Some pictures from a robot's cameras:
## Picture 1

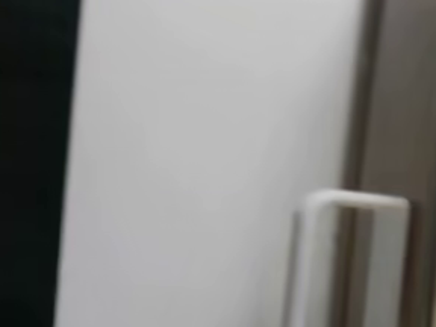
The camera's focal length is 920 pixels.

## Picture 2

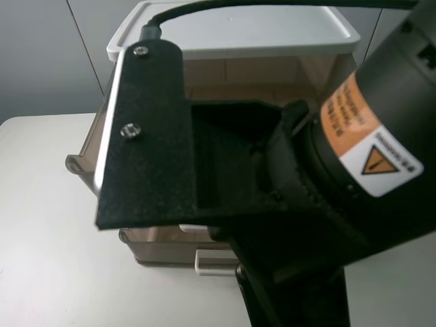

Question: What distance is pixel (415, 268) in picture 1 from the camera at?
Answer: Its depth is about 29.0 centimetres.

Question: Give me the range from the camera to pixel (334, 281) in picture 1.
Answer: Depth: 36.0 centimetres.

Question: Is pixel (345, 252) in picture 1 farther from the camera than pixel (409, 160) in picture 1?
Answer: Yes.

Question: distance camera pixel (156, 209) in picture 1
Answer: 35.5 centimetres from the camera.

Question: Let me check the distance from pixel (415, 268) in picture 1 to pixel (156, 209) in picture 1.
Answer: It comes to 10.7 centimetres.

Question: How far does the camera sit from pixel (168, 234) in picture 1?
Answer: That's 35.6 centimetres.

